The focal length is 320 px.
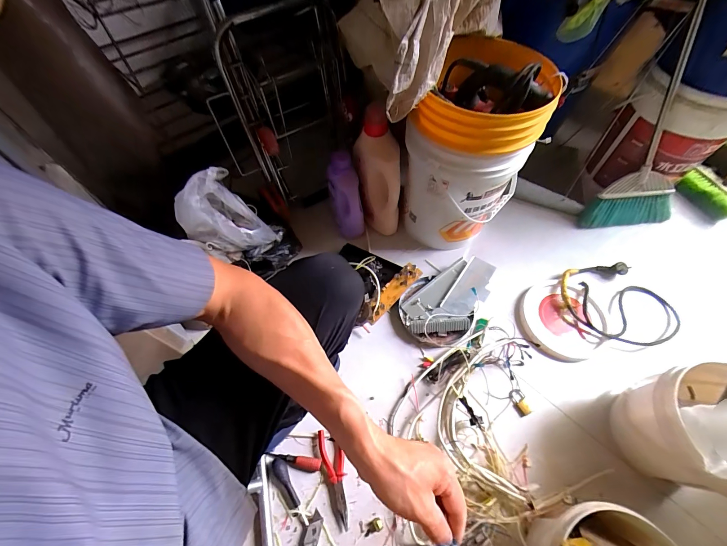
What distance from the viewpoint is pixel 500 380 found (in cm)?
79.7

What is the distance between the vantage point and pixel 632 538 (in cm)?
57.4

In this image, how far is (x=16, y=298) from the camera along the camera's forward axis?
0.600 ft

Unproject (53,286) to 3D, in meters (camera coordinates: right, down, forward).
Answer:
(-0.190, 0.008, 0.195)

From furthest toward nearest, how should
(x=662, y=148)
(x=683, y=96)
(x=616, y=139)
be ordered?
1. (x=616, y=139)
2. (x=662, y=148)
3. (x=683, y=96)

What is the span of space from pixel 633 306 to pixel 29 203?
3.968 feet

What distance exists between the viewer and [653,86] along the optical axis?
85.7 centimetres

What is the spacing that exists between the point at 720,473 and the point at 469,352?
0.453 m

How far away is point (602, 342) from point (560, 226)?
1.265ft

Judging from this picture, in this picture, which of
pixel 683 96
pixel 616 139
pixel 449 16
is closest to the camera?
pixel 449 16

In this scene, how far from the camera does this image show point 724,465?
1.673 ft

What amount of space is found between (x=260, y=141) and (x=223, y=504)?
30.88 inches

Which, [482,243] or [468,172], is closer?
[468,172]

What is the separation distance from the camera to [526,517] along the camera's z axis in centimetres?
63.8

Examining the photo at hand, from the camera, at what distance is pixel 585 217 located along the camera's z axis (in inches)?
40.45

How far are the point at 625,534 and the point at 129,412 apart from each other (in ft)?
2.717

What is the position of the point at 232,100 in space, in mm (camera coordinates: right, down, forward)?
(-318, -419, 772)

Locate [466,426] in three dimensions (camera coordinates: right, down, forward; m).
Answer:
(0.239, 0.357, 0.741)

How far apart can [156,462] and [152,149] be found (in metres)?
0.859

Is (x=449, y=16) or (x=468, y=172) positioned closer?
(x=449, y=16)

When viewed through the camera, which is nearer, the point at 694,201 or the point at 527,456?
the point at 527,456

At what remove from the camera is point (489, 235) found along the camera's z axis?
968 mm

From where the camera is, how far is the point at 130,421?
0.244 m
